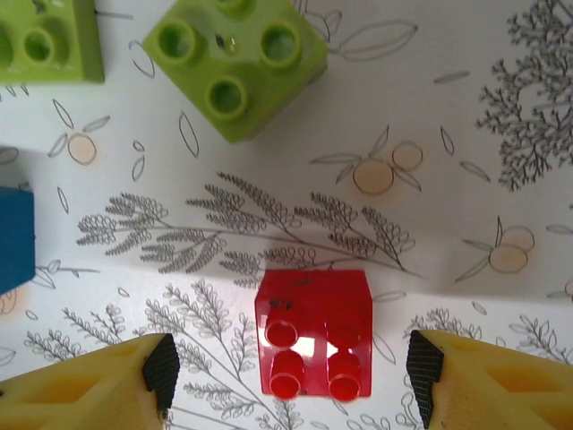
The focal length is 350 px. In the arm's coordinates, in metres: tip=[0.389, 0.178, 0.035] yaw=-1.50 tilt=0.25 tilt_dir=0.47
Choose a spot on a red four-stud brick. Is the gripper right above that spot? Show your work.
Red four-stud brick: pixel (314, 332)
Where the gripper would land: (293, 347)
Error right in the image ≈ 0.005 m
Error up in the image ≈ 0.005 m
Image right, in the arm's axes = (cos(yaw), sin(yaw)) = (cos(-1.50), sin(-1.50)) = (0.071, -0.997)
Image up, in the arm's axes = (-sin(yaw), cos(yaw)) = (0.997, 0.071)
Move = error right * image right + error up * image up = 0.005 * (0.071, -0.997) + 0.005 * (0.997, 0.071) = (0.005, -0.005) m
Target = tip + move = (0.389, 0.178) + (0.005, -0.005) = (0.394, 0.173) m
Length of the move = sqrt(0.005^2 + (-0.005)^2) = 0.007 m
Lined up (within 0.02 m)? 0.007 < 0.02, so yes
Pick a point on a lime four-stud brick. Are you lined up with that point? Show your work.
Lime four-stud brick: pixel (235, 64)
Where the gripper would land: (293, 347)
Error right in the image ≈ -0.012 m
Error up in the image ≈ 0.071 m
Image right, in the arm's axes = (cos(yaw), sin(yaw)) = (cos(-1.50), sin(-1.50)) = (0.071, -0.997)
Image up, in the arm's axes = (-sin(yaw), cos(yaw)) = (0.997, 0.071)
Move = error right * image right + error up * image up = -0.012 * (0.071, -0.997) + 0.071 * (0.997, 0.071) = (0.070, 0.017) m
Target = tip + move = (0.389, 0.178) + (0.070, 0.017) = (0.459, 0.195) m
Length of the move = sqrt(0.070^2 + 0.017^2) = 0.072 m
Lined up (within 0.02 m)? 0.072 >= 0.02, so no
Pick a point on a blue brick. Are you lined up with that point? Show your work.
Blue brick: pixel (13, 237)
Where the gripper would land: (293, 347)
Error right in the image ≈ -0.089 m
Error up in the image ≈ 0.026 m
Image right, in the arm's axes = (cos(yaw), sin(yaw)) = (cos(-1.50), sin(-1.50)) = (0.071, -0.997)
Image up, in the arm's axes = (-sin(yaw), cos(yaw)) = (0.997, 0.071)
Move = error right * image right + error up * image up = -0.089 * (0.071, -0.997) + 0.026 * (0.997, 0.071) = (0.020, 0.091) m
Target = tip + move = (0.389, 0.178) + (0.020, 0.091) = (0.409, 0.269) m
Length of the move = sqrt(0.020^2 + 0.091^2) = 0.093 m
Lined up (within 0.02 m)? 0.093 >= 0.02, so no
